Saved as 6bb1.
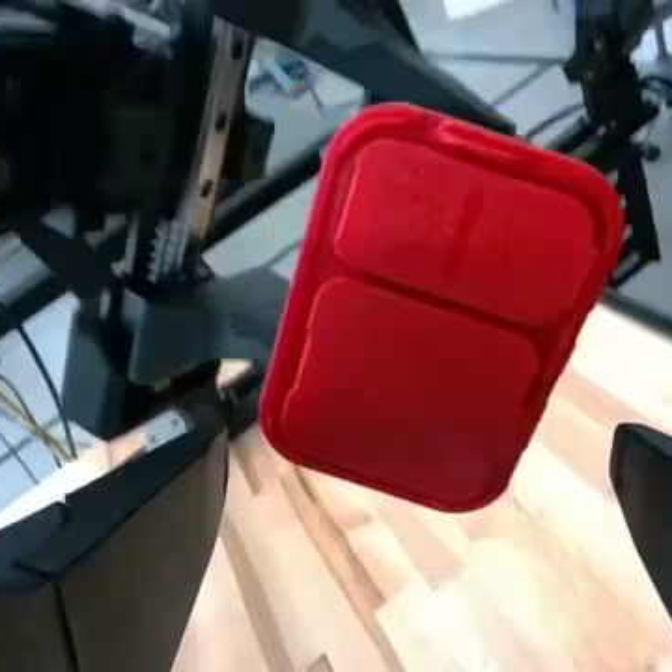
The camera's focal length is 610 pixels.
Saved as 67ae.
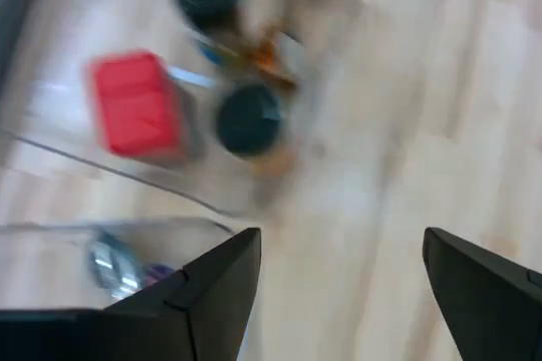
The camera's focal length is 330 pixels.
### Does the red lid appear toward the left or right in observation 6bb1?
right

